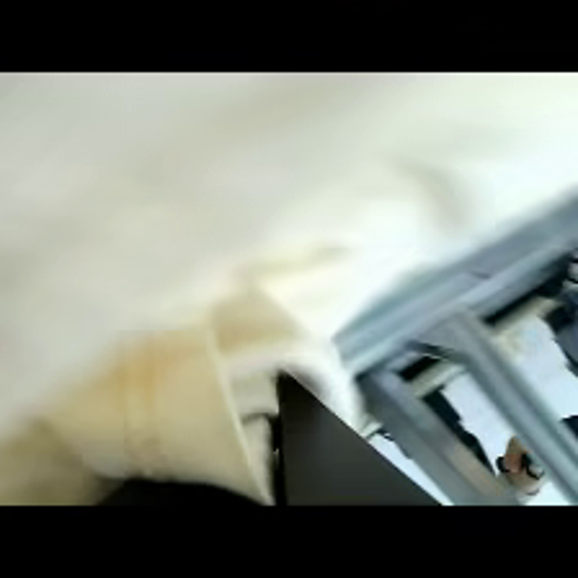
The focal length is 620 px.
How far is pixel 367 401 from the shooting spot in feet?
1.622

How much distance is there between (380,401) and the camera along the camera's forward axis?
0.478 meters

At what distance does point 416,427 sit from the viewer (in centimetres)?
45.6
